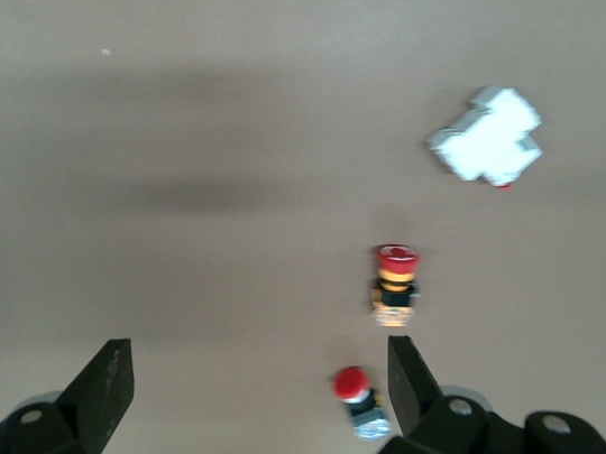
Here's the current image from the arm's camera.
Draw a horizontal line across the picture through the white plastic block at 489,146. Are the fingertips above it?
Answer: No.
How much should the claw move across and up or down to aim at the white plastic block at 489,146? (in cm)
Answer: Right: 18.7 cm, then up: 7.0 cm.
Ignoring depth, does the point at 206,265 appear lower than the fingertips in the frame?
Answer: No.
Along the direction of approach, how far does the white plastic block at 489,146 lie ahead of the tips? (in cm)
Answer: 21.9 cm.
